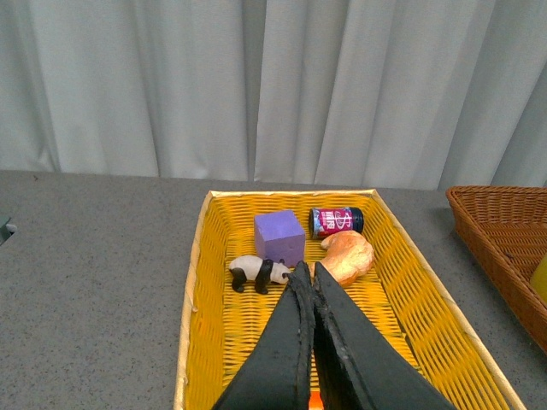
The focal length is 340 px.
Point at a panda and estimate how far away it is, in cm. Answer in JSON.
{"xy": [249, 266], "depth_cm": 43.0}
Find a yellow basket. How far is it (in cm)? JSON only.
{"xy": [402, 295], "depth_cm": 42.9}
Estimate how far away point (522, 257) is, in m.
0.53
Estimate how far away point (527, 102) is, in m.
0.63
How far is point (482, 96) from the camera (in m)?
0.63
